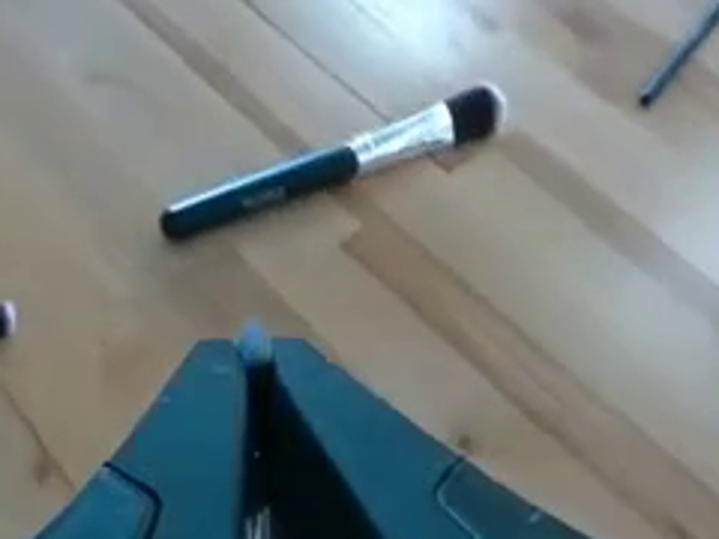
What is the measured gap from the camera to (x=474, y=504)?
72mm

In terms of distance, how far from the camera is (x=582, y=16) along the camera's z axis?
0.445 m

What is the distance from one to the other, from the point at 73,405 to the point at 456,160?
0.172 m

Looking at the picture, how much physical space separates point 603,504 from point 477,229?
0.330ft

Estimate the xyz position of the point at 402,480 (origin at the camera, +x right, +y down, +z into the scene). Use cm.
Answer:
(0.3, 1.5, 7.4)

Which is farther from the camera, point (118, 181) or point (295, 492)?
point (118, 181)

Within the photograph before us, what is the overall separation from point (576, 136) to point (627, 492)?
0.486 feet

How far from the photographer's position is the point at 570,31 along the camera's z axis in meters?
0.436

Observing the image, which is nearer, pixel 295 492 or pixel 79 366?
pixel 295 492

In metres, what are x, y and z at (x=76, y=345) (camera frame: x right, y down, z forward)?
(-0.083, 0.022, 0.278)

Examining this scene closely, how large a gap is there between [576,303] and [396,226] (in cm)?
6.3

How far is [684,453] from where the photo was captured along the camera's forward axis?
0.315 metres

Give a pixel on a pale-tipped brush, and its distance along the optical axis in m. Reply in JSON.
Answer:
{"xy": [340, 169], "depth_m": 0.341}

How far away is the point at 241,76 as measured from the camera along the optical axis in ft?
1.204

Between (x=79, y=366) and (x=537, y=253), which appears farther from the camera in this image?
(x=537, y=253)

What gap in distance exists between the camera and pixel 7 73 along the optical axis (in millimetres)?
336

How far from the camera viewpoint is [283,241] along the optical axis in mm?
323

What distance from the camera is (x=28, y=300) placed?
0.927 feet
